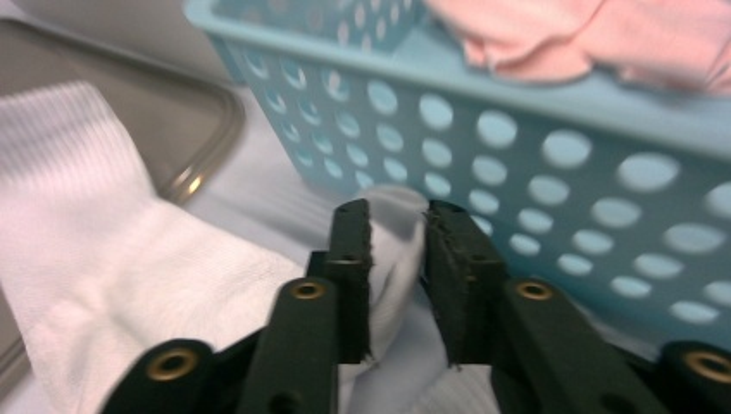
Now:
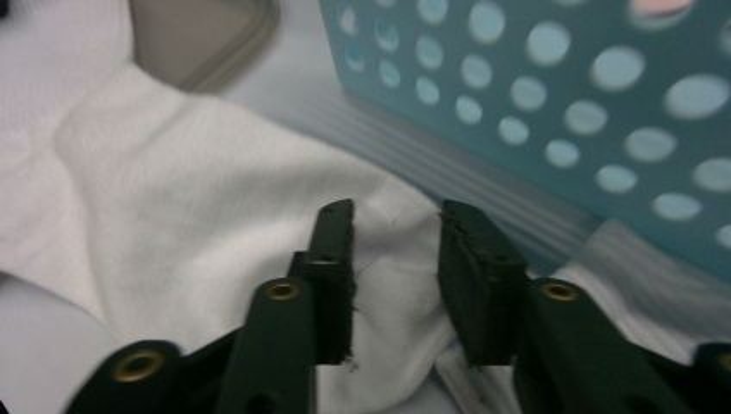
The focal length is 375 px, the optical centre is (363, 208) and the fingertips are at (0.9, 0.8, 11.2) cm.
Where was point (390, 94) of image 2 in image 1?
[337, 182]
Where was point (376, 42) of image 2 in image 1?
[315, 146]
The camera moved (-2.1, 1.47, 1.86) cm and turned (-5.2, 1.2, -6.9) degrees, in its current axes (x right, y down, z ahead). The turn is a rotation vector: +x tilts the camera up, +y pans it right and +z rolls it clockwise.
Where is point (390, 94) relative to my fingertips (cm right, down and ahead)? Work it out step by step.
Same point in image 1: (337, 182)
Lens distortion: small
With the camera's turn undone = (337, 182) rotated by (5.2, -1.2, 6.9) degrees = (334, 144)
Disparity in x = 334 - 390 = -56 px
Pixels from centre = 334 - 363 = -29 px
Depth = (focal length * move right - pixels from centre * move ahead) / disparity = (375 * (-2.1) - (-29) * 1.86) / (-56) = (-787.5 - (-53.94)) / (-56) = -733.56 / (-56) = 13.1 cm
Right of the camera = (x - centre x) * depth / focal length = (390 - 363) * 13.1 / 375 = 0.9 cm
Down from the camera = (y - centre y) * depth / focal length = (94 - 208) * 13.1 / 375 = -4.0 cm
Offset = (right, down, depth) - fingertips = (0.9, -4.0, 13.1) - (0.9, 0.8, 11.2) = (0.0, -4.8, 1.9) cm
Would the fingertips close on that exact spot? no
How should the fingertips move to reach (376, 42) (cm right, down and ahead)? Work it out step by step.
Same point in image 1: (315, 146)
Lens distortion: small
With the camera's turn undone = (315, 146) rotated by (5.2, -1.2, 6.9) degrees = (316, 104)
Disparity in y = 104 - 42 = 62 px
Pixels from centre = 104 - 208 = -104 px
Depth = (focal length * move down - pixels from centre * move ahead) / disparity = (375 * 1.47 - (-104) * 1.86) / 62 = (551.25 - (-193.44)) / 62 = 744.69 / 62 = 12.0 cm
Right of the camera = (x - centre x) * depth / focal length = (376 - 363) * 12.0 / 375 = 0.4 cm
Down from the camera = (y - centre y) * depth / focal length = (42 - 208) * 12.0 / 375 = -5.3 cm
Offset = (right, down, depth) - fingertips = (0.4, -5.3, 12.0) - (0.9, 0.8, 11.2) = (-0.5, -6.1, 0.8) cm
Would the fingertips close on that exact spot? no
